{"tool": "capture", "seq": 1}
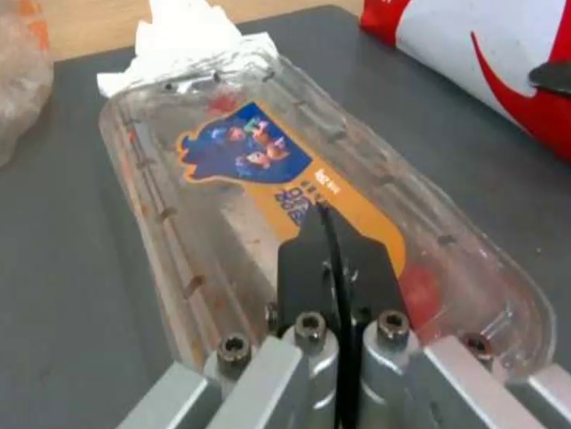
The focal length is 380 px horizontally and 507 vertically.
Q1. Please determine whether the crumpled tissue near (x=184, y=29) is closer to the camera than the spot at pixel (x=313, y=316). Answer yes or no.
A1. No

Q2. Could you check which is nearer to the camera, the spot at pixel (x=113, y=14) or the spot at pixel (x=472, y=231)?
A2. Looks like the spot at pixel (x=472, y=231).

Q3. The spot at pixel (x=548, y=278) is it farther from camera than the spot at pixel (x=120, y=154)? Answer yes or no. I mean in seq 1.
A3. No

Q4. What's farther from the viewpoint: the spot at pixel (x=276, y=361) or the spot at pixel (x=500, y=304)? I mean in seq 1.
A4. The spot at pixel (x=500, y=304) sits farther back.

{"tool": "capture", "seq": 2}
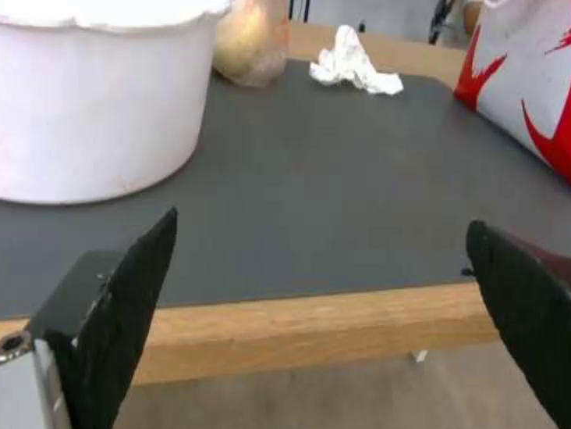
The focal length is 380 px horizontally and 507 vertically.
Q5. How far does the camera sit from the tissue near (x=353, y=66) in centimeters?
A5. Roughly 52.6 cm from the viewpoint.

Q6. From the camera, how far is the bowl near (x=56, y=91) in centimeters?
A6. 19.1 cm.

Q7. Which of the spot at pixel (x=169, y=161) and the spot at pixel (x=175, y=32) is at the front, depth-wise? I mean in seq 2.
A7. The spot at pixel (x=175, y=32) is closer.

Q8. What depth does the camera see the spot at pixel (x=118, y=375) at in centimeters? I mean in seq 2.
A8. Looks like 9.1 cm.

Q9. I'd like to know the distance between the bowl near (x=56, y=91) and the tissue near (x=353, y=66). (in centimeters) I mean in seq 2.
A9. Estimated: 40.9 cm.

